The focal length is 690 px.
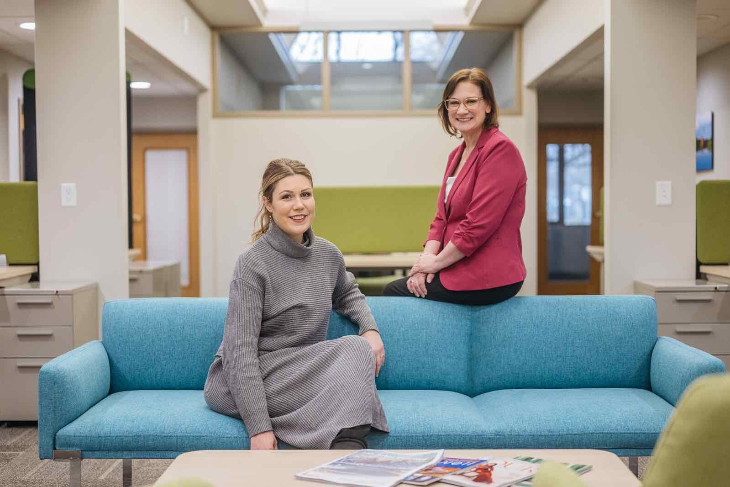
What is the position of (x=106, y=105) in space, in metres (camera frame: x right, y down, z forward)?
(-1.30, -0.69, 3.49)

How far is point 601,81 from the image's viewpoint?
21.5ft

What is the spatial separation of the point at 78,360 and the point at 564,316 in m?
1.58

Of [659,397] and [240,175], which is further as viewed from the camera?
[240,175]

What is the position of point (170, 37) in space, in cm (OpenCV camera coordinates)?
(-127, -135, 454)

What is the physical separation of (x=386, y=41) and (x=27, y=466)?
436 cm

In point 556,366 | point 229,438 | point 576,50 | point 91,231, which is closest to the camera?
point 229,438

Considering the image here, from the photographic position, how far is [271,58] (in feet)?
19.4

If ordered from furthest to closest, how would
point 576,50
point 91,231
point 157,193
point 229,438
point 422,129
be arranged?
point 157,193
point 422,129
point 576,50
point 91,231
point 229,438

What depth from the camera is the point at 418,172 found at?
19.0 ft

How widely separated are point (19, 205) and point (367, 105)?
9.99 feet

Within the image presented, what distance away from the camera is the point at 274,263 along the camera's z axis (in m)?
2.02

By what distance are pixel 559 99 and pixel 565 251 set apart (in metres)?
1.59

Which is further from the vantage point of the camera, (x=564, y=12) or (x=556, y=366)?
(x=564, y=12)

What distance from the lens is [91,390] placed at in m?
2.11

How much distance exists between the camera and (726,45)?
562 centimetres

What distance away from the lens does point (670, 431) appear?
75 centimetres

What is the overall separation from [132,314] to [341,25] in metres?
3.90

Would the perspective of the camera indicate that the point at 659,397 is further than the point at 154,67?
No

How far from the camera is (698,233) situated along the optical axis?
11.6 ft

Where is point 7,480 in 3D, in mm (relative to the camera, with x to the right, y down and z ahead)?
(-1264, 839, 2451)

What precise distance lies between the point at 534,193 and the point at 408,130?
1182mm

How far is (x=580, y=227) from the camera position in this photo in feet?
24.1
